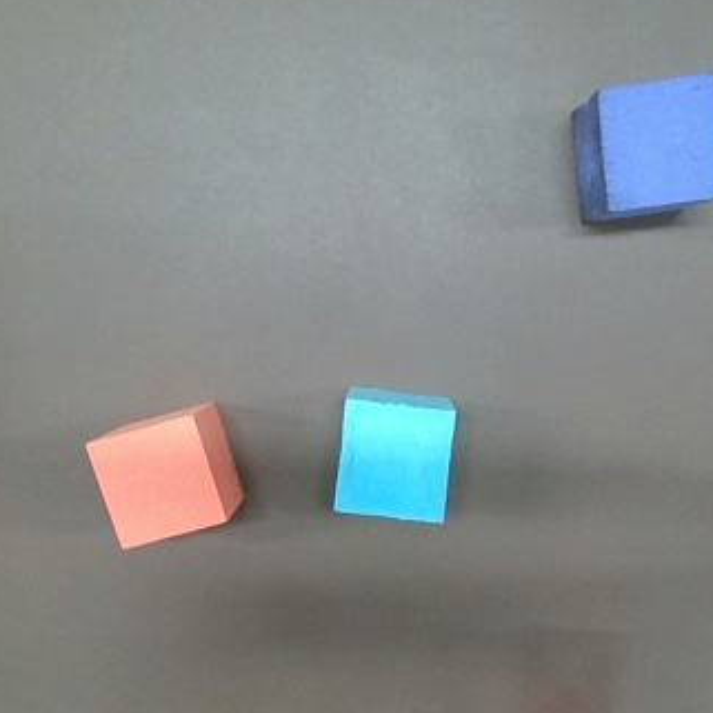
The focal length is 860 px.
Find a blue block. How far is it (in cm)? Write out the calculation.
Location: (651, 134)
Edge pixels: (640, 82), (659, 212)
Size in pixels = √((659 − 640)² + (212 − 82)²) = 131 px
Physical size ≈ 6.2 cm
Depth = focal length × physical size ÷ size in pixels = 860 × 6.2 ÷ 131 = 40.7 cm
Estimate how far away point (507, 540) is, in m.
0.521
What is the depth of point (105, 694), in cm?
54.3
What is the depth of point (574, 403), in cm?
50.3
